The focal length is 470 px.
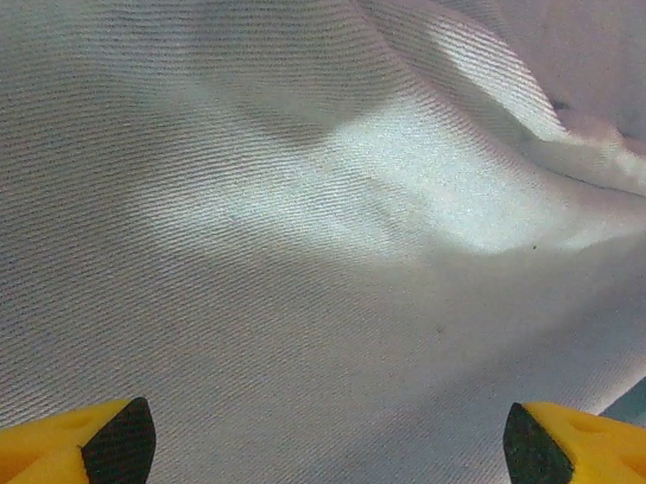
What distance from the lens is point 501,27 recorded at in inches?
8.50

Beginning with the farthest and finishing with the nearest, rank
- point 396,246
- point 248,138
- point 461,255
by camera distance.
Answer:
point 461,255 → point 396,246 → point 248,138

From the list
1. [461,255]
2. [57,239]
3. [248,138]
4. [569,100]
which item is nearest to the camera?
[57,239]

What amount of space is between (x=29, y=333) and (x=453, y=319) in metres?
0.150

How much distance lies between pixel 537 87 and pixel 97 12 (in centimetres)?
11.9

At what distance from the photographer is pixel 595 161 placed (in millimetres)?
195

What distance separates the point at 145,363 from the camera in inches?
5.02

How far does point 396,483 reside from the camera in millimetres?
175

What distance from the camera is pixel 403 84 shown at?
116mm

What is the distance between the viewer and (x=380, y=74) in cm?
11.3

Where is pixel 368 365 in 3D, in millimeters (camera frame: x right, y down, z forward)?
(17, 45, 169)

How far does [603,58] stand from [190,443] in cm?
29.2

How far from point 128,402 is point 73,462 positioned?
1.9 cm

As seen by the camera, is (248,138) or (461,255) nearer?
(248,138)

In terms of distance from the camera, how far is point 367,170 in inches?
5.83

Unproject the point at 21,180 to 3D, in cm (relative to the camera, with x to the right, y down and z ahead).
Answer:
(-7.4, -1.5, 11.4)

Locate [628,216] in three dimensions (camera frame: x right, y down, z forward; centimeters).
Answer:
(15.9, -1.3, 24.0)

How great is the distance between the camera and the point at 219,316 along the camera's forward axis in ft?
0.460

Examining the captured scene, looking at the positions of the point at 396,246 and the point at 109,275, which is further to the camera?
the point at 396,246

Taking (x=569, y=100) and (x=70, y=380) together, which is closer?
(x=70, y=380)

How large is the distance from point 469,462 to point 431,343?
0.056m

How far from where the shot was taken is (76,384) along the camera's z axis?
0.388 ft

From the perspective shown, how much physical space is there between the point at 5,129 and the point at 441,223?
13.8 cm
